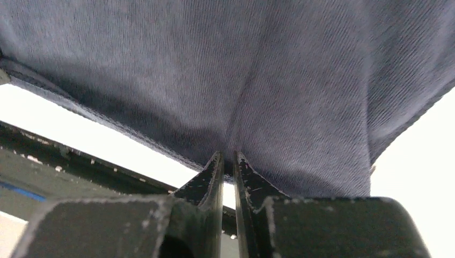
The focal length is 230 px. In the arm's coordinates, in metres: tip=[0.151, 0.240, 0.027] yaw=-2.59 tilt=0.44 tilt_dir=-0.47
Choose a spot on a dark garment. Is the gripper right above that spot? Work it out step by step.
Dark garment: pixel (293, 81)
Where the gripper would land: (230, 153)
Offset right in the picture: about 0.035 m
Offset up in the picture: about 0.050 m
Picture right, in the arm's axes = (cos(yaw), sin(yaw)) = (cos(-2.59), sin(-2.59)) = (-0.852, -0.524)
Picture up, in the arm's axes = (-sin(yaw), cos(yaw)) = (0.524, -0.852)
Move = offset right * picture right + offset up * picture up = 0.035 * (-0.852, -0.524) + 0.050 * (0.524, -0.852) = (-0.004, -0.061) m
New position = tip + move = (0.151, 0.240) + (-0.004, -0.061) = (0.147, 0.179) m
Distance to move = sqrt((-0.004)^2 + (-0.061)^2) = 0.061 m
Lined up (within 0.02 m)? 0.061 >= 0.02, so no
